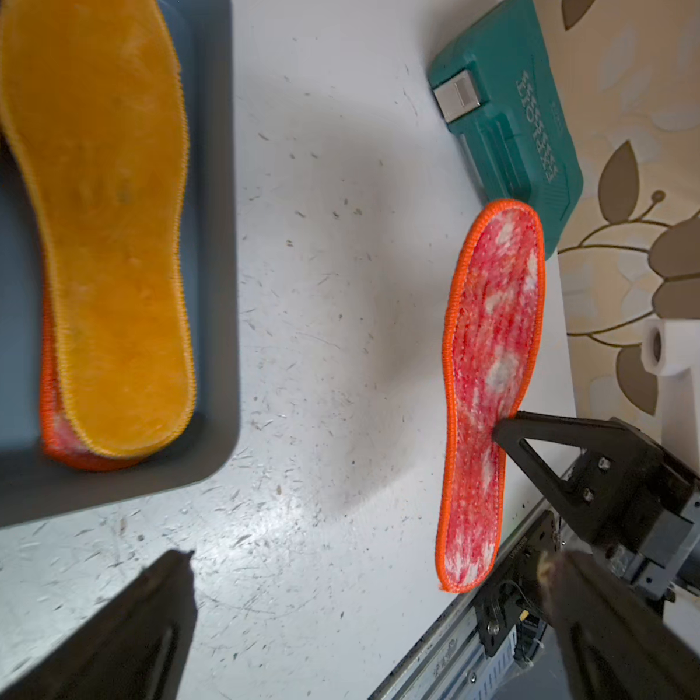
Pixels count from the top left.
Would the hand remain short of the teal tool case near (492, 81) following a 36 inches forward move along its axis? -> no
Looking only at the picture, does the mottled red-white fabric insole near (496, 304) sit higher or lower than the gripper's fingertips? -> higher
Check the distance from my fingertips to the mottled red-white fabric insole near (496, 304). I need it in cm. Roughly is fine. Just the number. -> 19
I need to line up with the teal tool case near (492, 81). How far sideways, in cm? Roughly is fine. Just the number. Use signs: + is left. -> -12
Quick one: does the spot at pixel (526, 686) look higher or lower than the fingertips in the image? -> lower
